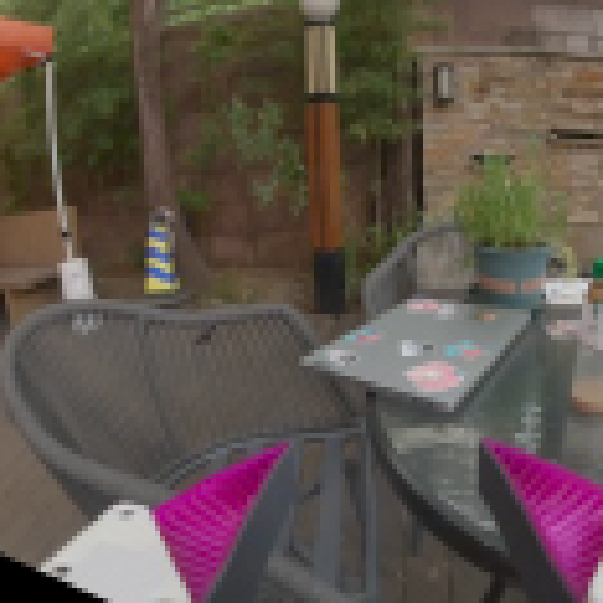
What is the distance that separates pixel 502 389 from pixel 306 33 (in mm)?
2544

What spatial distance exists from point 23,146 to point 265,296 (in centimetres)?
257.6

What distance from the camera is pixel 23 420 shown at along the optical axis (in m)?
0.459

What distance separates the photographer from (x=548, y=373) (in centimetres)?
50.9

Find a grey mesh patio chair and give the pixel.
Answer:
(157, 383)

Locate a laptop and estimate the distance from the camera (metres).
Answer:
[440, 353], 0.565 metres

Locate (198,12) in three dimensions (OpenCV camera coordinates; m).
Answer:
(-0.877, -2.087, 2.798)

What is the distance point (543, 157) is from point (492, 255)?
295.0 cm

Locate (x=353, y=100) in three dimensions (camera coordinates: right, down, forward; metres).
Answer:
(0.287, -1.261, 2.634)

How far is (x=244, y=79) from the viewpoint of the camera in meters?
2.904

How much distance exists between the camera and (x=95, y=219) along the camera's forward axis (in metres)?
3.556

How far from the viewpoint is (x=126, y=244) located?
358.9cm

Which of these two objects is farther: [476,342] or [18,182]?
[18,182]

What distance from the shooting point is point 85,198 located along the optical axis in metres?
3.492

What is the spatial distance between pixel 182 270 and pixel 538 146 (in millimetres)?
2802

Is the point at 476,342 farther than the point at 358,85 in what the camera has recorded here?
No

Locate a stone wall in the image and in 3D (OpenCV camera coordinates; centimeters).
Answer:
(538, 110), at (176.6, -146.7, 288.6)

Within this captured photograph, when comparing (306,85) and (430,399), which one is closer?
(430,399)

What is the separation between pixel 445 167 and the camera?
3.090 meters

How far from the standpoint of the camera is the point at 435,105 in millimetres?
2955
